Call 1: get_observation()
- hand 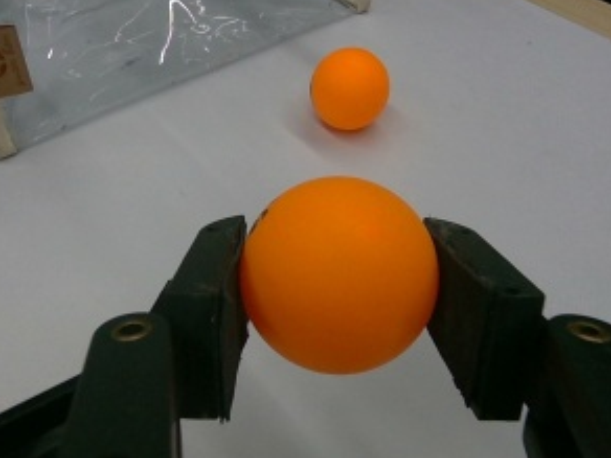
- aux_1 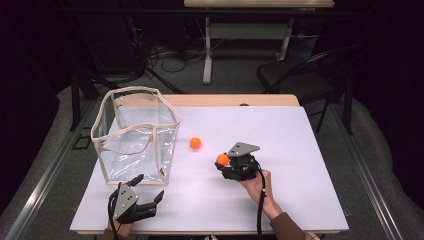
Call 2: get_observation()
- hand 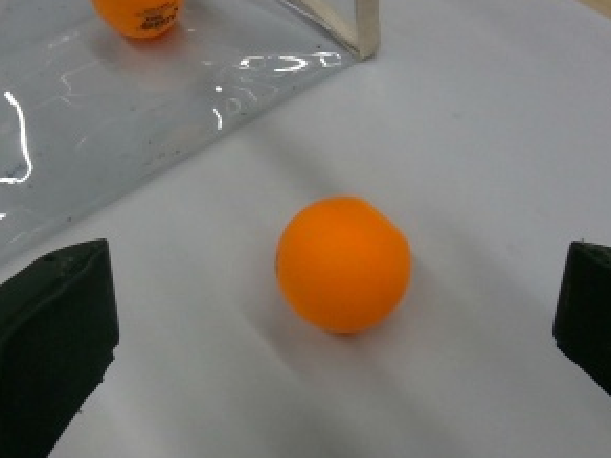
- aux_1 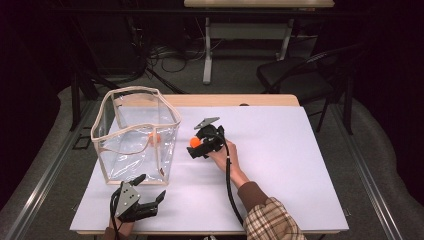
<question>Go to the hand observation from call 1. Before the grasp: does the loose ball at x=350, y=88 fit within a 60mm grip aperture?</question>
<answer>yes</answer>
